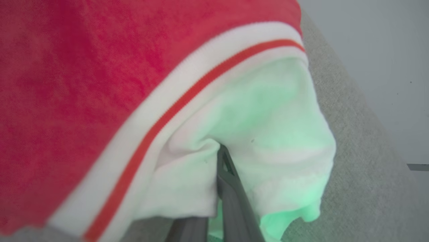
<question>What's the 3D distance pixel (338, 198) to pixel (387, 222)? Reply in plain English.</question>
<answer>A straight line from pixel (338, 198) to pixel (387, 222) would be 2.7 inches long.</answer>
<question>From the camera's viewpoint, is pixel (309, 232) closer in than pixel (324, 103)? Yes or no?</question>
<answer>Yes</answer>
<question>Not the pixel distance, the real one: how far is pixel (379, 129) from pixel (348, 203)? Reply in plain English.</question>
<answer>From pixel (379, 129) to pixel (348, 203) it is 3.4 inches.</answer>
<question>Is pixel (348, 203) at a shallower depth than pixel (379, 129)? Yes or no?</question>
<answer>Yes</answer>
<question>Estimate the camera's range to pixel (338, 198). Reply in plain English.</question>
<answer>The camera sees pixel (338, 198) at a depth of 4.8 inches.</answer>
